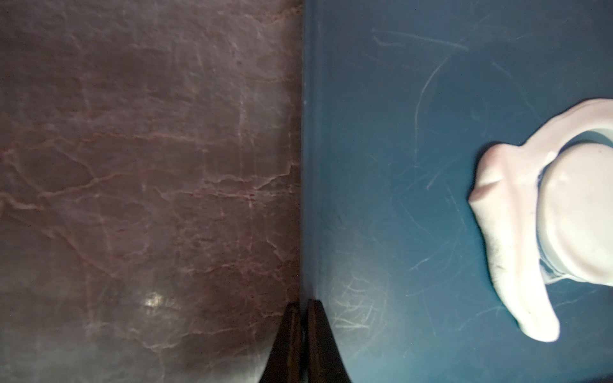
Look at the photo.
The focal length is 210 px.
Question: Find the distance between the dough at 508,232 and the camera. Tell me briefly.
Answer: Its depth is about 10.7 centimetres.

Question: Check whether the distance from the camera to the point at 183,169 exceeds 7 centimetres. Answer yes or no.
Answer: Yes

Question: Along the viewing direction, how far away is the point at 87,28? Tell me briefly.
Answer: It's about 8.1 centimetres away.

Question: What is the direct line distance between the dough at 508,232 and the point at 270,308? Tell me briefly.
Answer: Around 12.2 centimetres, point to point.

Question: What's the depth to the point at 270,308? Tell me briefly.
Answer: About 9.8 centimetres.

